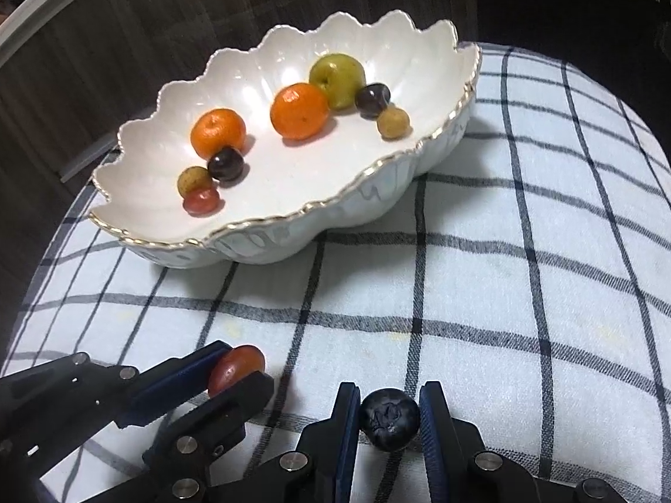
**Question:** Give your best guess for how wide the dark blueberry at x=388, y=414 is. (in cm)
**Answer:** roughly 2.1 cm

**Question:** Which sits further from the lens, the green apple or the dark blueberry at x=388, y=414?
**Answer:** the green apple

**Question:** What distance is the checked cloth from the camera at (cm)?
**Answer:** roughly 17.2 cm

